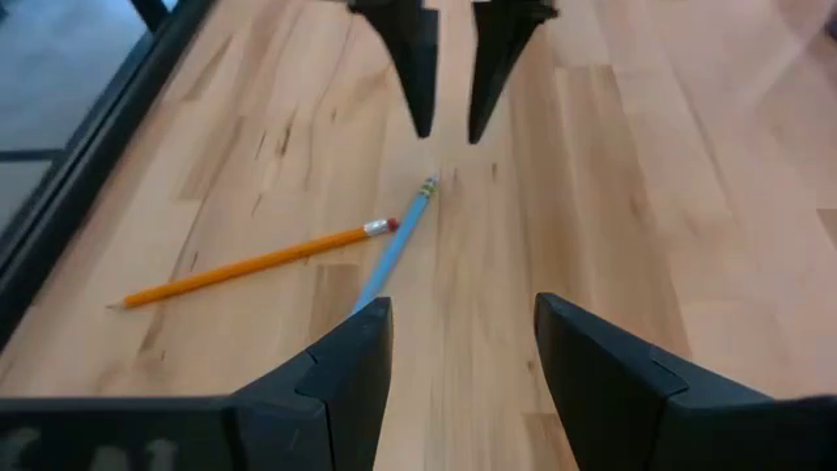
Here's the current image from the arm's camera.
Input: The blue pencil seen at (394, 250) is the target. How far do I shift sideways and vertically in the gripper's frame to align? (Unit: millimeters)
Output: 28 left / 39 down
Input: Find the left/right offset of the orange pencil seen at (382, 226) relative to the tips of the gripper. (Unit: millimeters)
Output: 36 left
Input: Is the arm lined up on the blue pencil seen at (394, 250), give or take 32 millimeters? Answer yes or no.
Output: no
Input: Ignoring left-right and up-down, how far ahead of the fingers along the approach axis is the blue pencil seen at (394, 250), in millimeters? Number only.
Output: 146
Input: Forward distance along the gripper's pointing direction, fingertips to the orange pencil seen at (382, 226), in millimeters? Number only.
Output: 159
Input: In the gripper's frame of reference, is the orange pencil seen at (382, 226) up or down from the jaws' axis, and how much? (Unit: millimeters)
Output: 28 down
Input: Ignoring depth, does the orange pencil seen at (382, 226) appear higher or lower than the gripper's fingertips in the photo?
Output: higher
